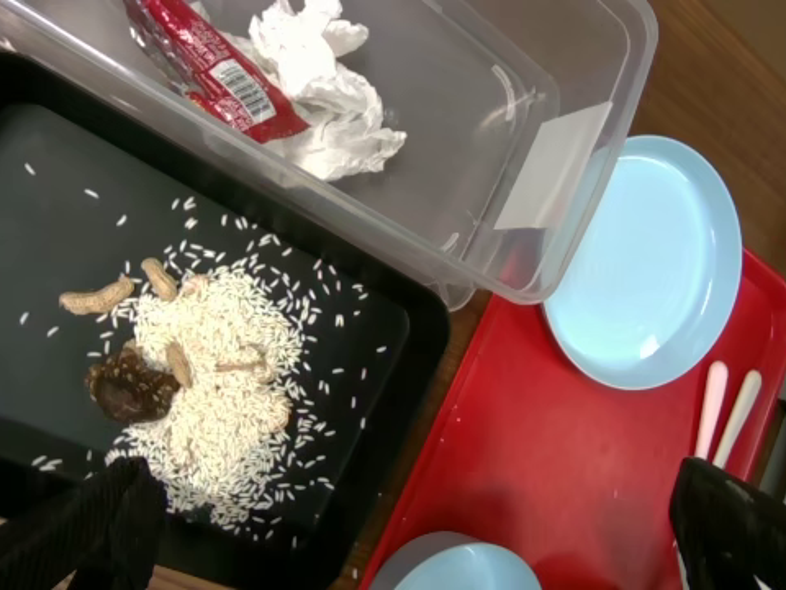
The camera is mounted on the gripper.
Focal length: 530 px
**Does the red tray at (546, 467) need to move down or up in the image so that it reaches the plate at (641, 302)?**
up

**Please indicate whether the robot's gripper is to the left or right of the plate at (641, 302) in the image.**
left

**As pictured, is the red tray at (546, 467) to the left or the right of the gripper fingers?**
right

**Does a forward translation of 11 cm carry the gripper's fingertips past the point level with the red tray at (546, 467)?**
No

